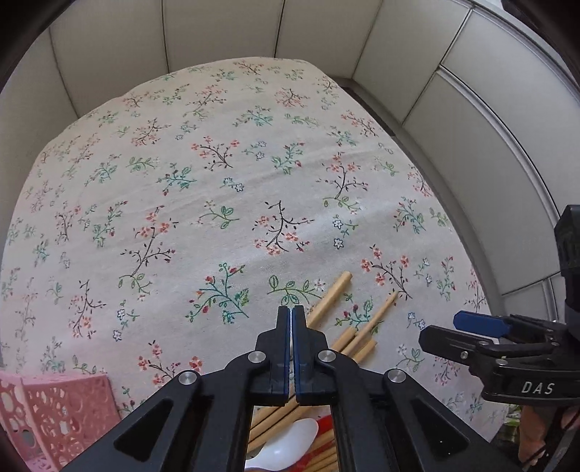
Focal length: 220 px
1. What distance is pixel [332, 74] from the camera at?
0.770 m
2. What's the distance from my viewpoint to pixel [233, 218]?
0.188 m
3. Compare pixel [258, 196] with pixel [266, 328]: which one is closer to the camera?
pixel [266, 328]
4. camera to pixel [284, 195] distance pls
0.204 m
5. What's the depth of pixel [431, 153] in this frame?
0.641 m
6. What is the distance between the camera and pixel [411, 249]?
0.204 m
